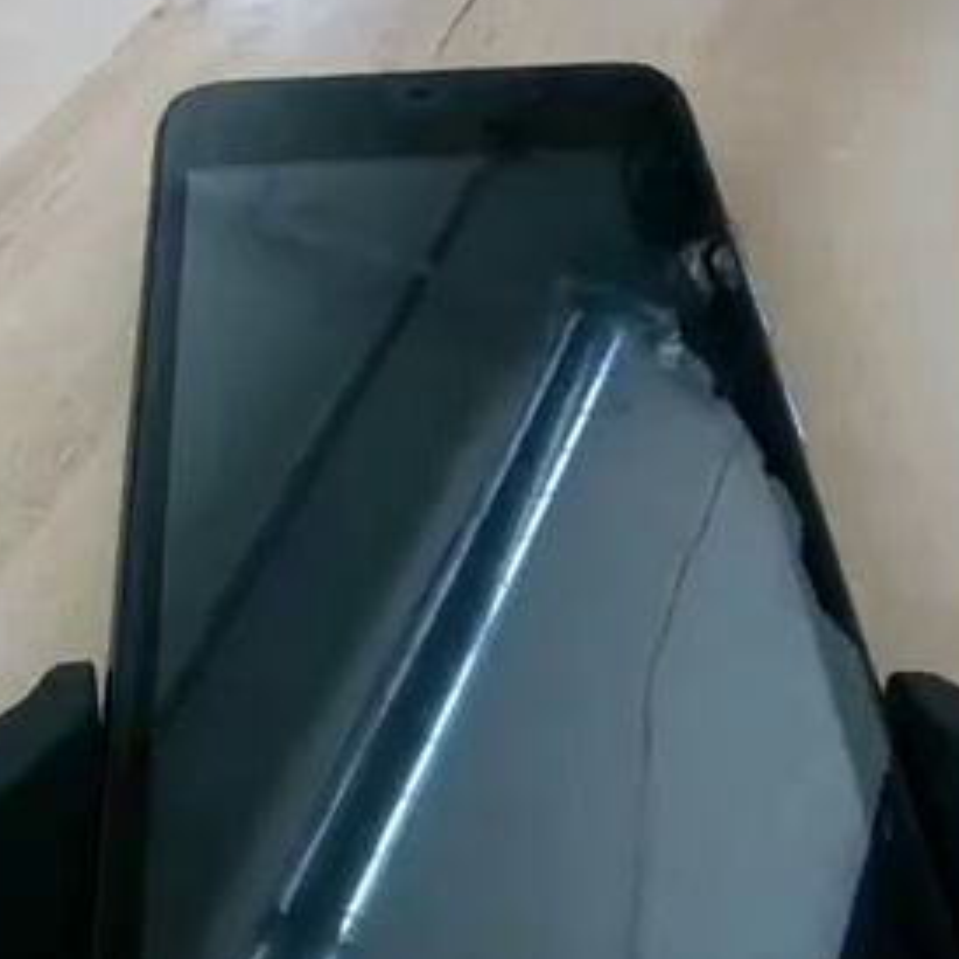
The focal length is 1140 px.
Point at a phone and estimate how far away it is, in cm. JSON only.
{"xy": [519, 873], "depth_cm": 8.6}
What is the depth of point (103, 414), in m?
0.148
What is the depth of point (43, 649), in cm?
12.8
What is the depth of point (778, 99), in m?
0.172
